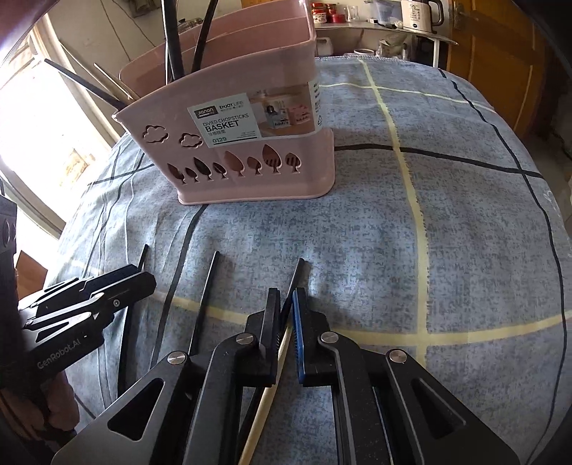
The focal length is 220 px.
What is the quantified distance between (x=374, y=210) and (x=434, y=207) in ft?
0.16

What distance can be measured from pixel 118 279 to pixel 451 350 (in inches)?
9.24

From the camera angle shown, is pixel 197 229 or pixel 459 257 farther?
pixel 197 229

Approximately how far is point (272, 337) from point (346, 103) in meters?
0.26

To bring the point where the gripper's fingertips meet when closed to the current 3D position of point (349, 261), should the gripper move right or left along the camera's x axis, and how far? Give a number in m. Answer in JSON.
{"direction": "right", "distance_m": 0.038}

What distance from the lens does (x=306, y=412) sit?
92mm

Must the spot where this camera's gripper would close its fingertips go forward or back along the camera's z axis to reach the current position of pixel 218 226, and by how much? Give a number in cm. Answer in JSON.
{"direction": "forward", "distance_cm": 3.5}

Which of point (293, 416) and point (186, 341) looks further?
point (186, 341)

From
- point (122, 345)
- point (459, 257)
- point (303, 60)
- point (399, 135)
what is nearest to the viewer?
point (303, 60)

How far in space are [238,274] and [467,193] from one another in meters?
0.19

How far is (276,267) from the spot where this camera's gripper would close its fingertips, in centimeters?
2.2

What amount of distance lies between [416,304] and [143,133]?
212 mm

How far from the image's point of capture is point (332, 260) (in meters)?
0.13

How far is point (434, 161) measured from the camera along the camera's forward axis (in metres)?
0.15

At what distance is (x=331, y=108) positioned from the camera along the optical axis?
21.7 cm

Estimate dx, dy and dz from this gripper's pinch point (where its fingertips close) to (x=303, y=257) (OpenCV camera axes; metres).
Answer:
(0.011, -0.026, 0.009)

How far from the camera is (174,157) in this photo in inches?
5.68

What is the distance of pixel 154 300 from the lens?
5.78 inches

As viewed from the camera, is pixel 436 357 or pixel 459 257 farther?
pixel 459 257

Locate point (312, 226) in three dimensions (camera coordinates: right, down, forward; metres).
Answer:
(0.018, -0.009, 0.147)

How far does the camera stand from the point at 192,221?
0.17 metres

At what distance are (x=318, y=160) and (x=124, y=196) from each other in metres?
0.25

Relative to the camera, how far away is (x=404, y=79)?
0.24 metres

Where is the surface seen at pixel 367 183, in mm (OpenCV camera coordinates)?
(62, -43, 154)

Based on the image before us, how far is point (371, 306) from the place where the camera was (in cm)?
11.3

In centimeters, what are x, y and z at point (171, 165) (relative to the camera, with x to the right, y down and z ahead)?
(-9.1, -6.0, 15.3)

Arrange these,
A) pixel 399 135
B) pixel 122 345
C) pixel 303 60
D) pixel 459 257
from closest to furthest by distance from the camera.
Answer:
pixel 303 60, pixel 459 257, pixel 122 345, pixel 399 135
